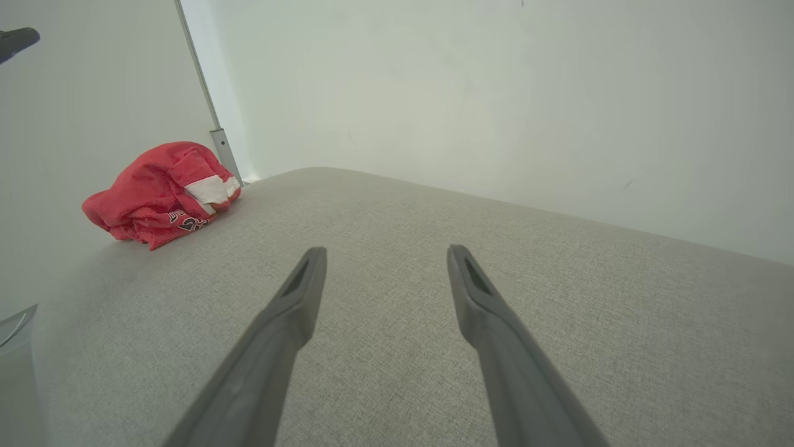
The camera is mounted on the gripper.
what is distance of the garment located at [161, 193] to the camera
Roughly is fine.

15 in

